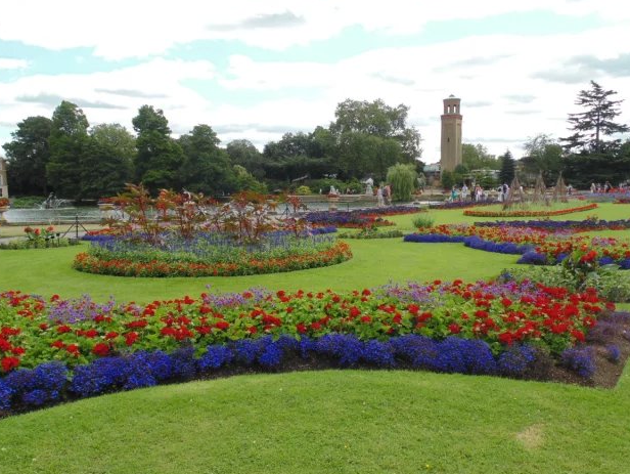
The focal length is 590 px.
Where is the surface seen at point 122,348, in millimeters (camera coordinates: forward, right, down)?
(5234, -1732, 1002)

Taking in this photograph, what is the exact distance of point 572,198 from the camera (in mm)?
42072

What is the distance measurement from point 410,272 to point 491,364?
5618mm

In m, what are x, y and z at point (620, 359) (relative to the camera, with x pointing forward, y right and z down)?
(5.67, 2.93, 1.18)

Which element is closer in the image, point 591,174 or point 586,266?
point 586,266

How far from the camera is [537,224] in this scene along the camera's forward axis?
19.3 meters

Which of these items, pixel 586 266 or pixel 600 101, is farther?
pixel 600 101

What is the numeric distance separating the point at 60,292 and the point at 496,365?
6.98 m

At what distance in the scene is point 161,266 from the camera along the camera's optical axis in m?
10.8

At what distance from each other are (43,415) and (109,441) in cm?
74

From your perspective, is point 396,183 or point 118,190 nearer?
point 396,183

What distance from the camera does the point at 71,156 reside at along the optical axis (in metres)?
54.5

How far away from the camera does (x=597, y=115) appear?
6577 cm

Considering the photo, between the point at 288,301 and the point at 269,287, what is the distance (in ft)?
10.2

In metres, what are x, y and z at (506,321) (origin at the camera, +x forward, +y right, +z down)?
(5.69, 1.85, 0.82)

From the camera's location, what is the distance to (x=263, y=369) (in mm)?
5304

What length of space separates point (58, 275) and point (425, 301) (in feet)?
24.4

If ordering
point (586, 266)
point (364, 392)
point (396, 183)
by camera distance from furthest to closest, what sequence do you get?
point (396, 183)
point (586, 266)
point (364, 392)

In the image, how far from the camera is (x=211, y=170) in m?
49.9

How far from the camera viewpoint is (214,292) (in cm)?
928

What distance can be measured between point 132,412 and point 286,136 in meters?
67.1

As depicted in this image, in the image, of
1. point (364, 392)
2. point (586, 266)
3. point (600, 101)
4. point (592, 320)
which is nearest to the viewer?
point (364, 392)

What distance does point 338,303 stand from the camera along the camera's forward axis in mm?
6268
